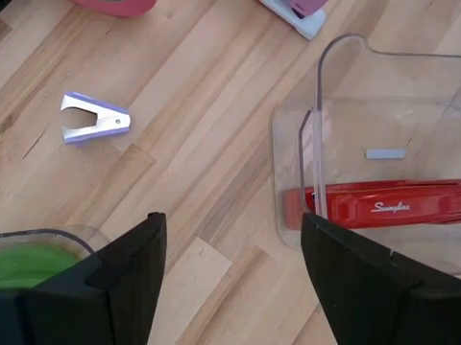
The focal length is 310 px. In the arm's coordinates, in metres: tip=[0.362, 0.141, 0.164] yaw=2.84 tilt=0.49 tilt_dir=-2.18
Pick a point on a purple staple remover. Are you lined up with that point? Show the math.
Purple staple remover: pixel (112, 124)
Going straight down, the gripper lands at: (189, 219)
Error right in the image ≈ -0.067 m
Error up in the image ≈ 0.080 m
Image right, in the arm's axes = (cos(yaw), sin(yaw)) = (cos(2.84), sin(2.84)) = (-0.955, 0.297)
Image up, in the arm's axes = (-sin(yaw), cos(yaw)) = (-0.297, -0.955)
Move = error right * image right + error up * image up = -0.067 * (-0.955, 0.297) + 0.080 * (-0.297, -0.955) = (0.040, -0.096) m
Target = tip + move = (0.362, 0.141) + (0.040, -0.096) = (0.402, 0.045) m
Distance to move = sqrt(0.040^2 + (-0.096)^2) = 0.104 m
Lined up (within 0.02 m)? 0.104 >= 0.02, so no
